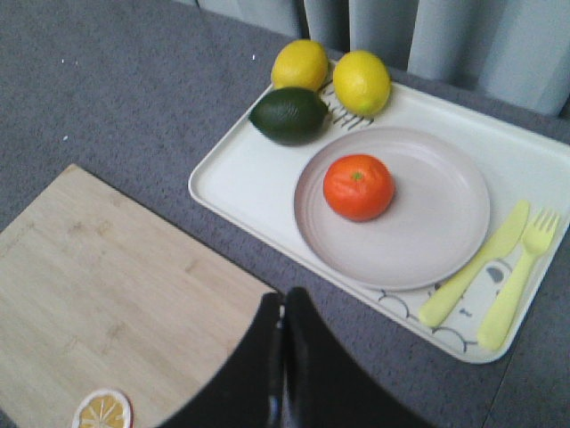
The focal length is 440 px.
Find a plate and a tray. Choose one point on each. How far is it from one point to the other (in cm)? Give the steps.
Plate: pixel (430, 231), depth ≈ 45.4 cm
Tray: pixel (248, 169), depth ≈ 52.8 cm
Offset across the image ≈ 20.6 cm
Depth offset = 52.8 - 45.4 = 7.4 cm
Distance = sqrt(offset across the image^2 + depth offset^2) = sqrt(20.6^2 + 7.4^2) = 21.9 cm
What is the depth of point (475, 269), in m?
0.423
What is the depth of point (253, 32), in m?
0.656
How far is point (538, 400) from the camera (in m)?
0.368
